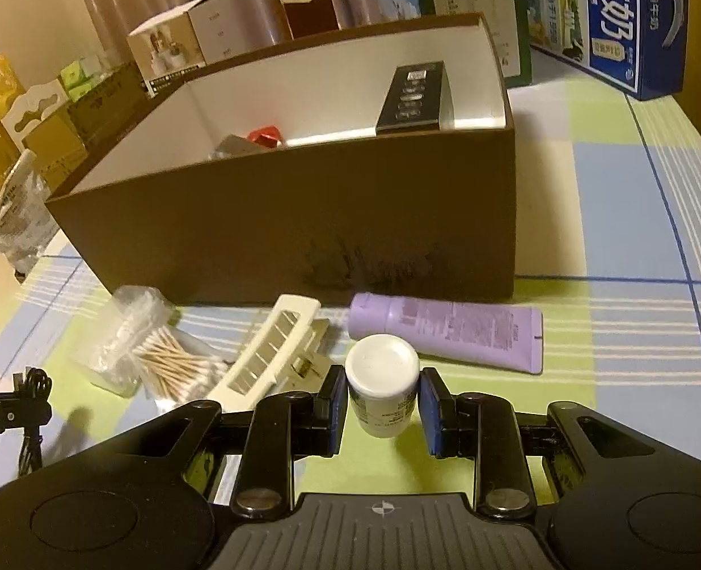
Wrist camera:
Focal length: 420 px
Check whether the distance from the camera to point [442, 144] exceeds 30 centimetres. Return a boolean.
false
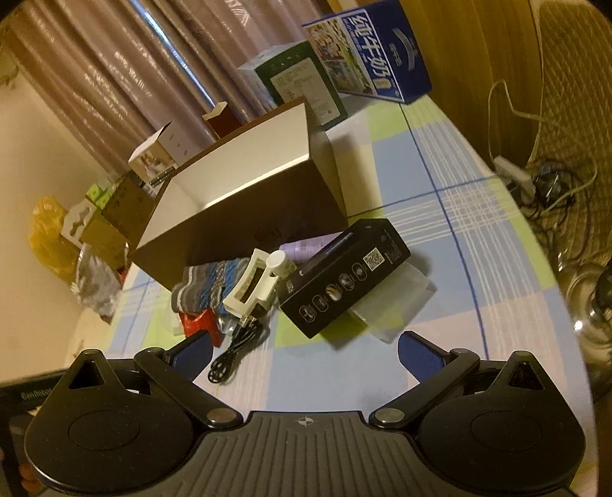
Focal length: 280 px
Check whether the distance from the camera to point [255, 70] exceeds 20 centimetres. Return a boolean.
true
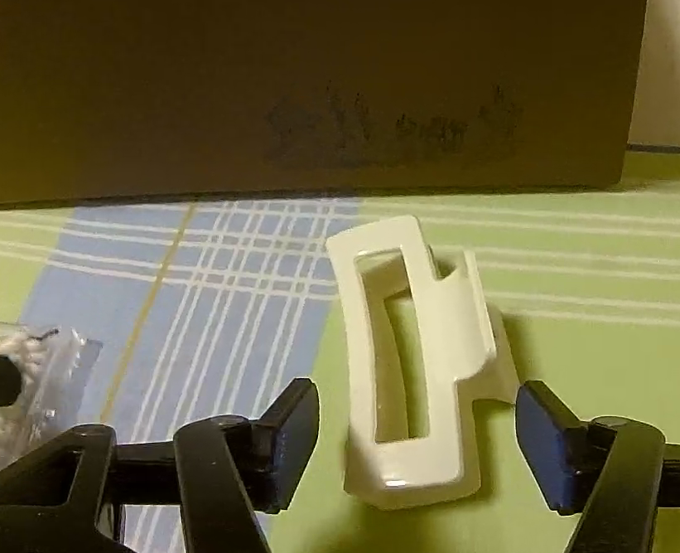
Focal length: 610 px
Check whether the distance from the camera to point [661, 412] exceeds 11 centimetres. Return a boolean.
true
